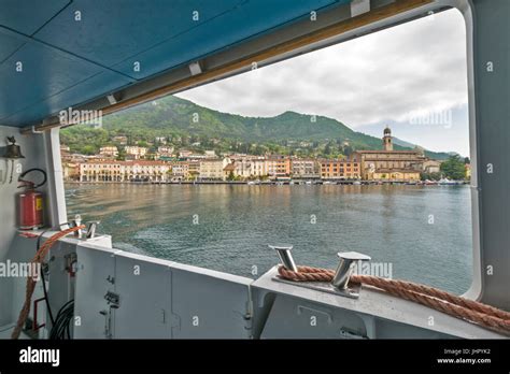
Q1. what is the distance from camera to the red fire extinguisher located at (30, 202) minus the distance to the spot at (287, 312)
[feet]
A1. 3.9

Q2. Work out how far the spot at (47, 149) is from the camera's viewpoint. [feet]
A2. 7.8

Q3. Determine whether the spot at (471, 5) is positioned at a distance of less than 6ft from the camera. Reply YES or NO.
A3. YES

Q4. Let me know the depth of the spot at (43, 205). [feet]
A4. 7.9

Q5. Find the distance between the red fire extinguisher located at (30, 202) and the spot at (471, 5). [feet]
A5. 10.2

